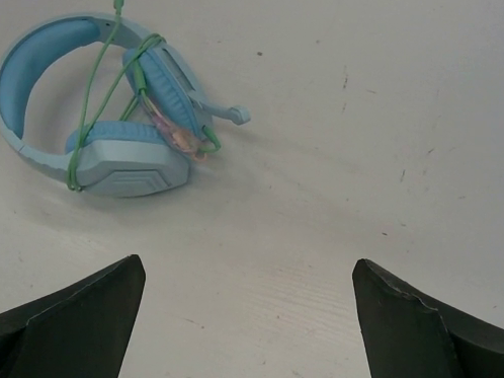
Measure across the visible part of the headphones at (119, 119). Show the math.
Physical size ≈ 21.4 cm
Edges: (30, 30), (183, 183)
Size in pixels = √((183 − 30)² + (183 − 30)²) = 216 px
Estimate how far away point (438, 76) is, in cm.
45.6
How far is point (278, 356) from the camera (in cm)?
36.5
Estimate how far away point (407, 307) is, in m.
0.10
